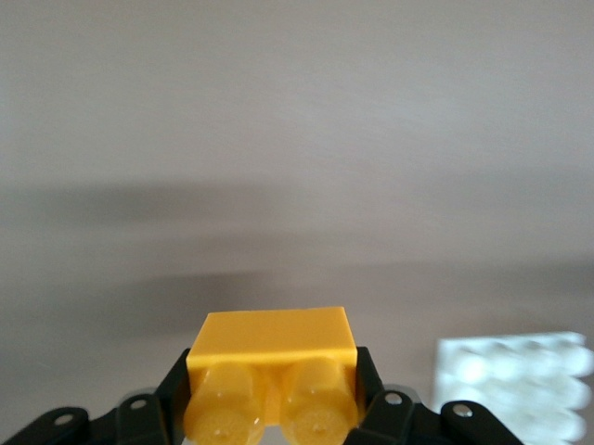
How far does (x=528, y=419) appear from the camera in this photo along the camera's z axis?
31.3 cm

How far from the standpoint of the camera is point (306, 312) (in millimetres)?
160

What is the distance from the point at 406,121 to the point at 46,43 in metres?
0.249

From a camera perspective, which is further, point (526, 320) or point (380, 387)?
point (526, 320)

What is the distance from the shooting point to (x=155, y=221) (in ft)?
0.854

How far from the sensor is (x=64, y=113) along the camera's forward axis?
0.240 meters

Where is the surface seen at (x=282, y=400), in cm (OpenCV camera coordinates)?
(-0.6, 5.9, 12.2)

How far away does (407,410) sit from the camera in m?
0.106

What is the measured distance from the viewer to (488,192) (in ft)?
0.939

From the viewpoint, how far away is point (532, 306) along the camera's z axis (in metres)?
0.311

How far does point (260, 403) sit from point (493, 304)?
259 millimetres

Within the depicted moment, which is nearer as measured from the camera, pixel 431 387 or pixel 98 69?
pixel 98 69

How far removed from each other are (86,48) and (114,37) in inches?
0.77

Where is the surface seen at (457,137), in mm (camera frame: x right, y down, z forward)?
(121, -68, 275)

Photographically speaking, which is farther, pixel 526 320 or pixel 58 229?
pixel 526 320

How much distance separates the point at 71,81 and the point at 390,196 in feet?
0.776

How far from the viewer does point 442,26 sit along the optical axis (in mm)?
257

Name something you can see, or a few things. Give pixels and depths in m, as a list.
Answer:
- yellow block (275, 372): 0.129 m
